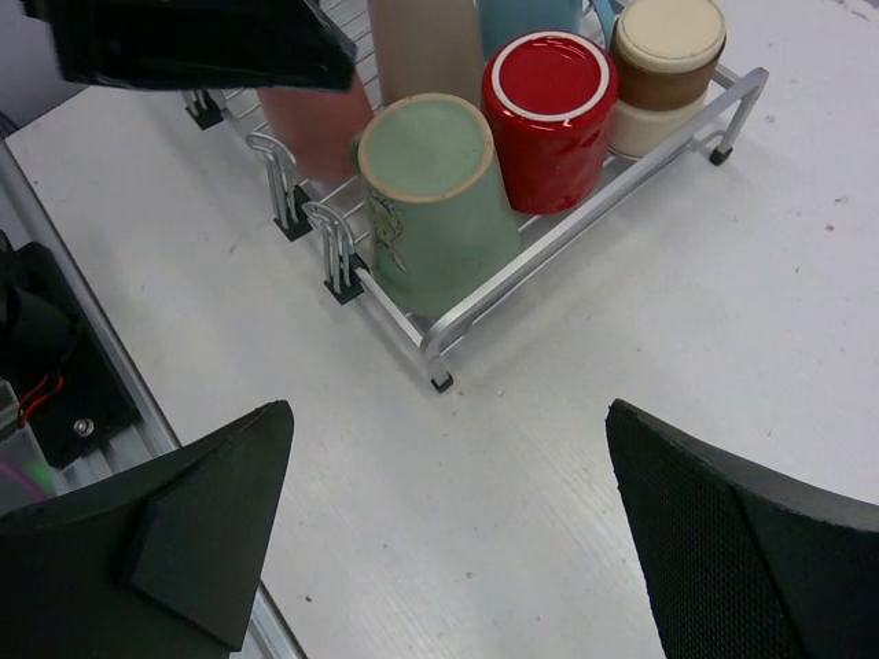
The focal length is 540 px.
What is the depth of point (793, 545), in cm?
7.3
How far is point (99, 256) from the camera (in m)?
0.469
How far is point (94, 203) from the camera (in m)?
0.489
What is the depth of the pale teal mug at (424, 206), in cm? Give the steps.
Actual size ~ 7.4 cm
Edges: (373, 221), (501, 185)
Size in the image = sqrt((501 - 373)**2 + (221 - 185)**2) = 133 px
Depth = focal length * actual size / size in the image = 540 * 7.4 / 133 = 30.0 cm
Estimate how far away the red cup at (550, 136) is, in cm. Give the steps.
Actual size ~ 11.1 cm
Edges: (550, 32), (550, 212)
Size in the image = 212 - 32 = 180 px
Depth = focal length * actual size / size in the image = 540 * 11.1 / 180 = 33.3 cm
